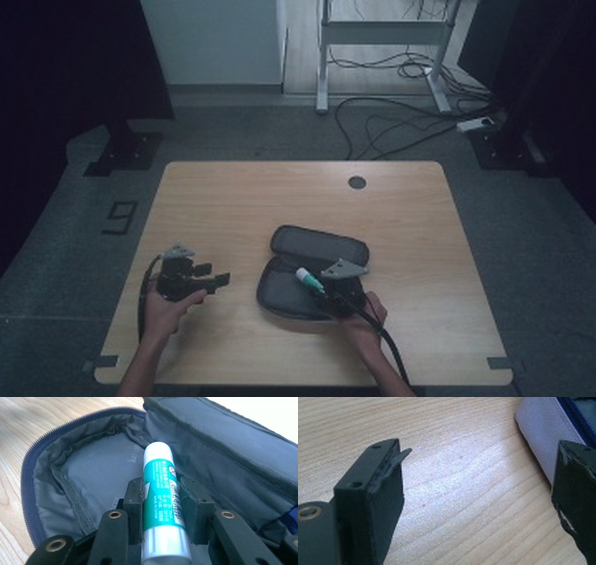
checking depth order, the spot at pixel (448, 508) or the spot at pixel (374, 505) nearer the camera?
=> the spot at pixel (374, 505)
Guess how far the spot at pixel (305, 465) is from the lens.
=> 5.7 in
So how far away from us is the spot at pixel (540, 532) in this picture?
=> 6.5 in
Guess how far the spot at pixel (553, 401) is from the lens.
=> 6.5 in
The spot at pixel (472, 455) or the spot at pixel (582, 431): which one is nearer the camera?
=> the spot at pixel (582, 431)
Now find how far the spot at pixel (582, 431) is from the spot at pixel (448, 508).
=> 3.3 in
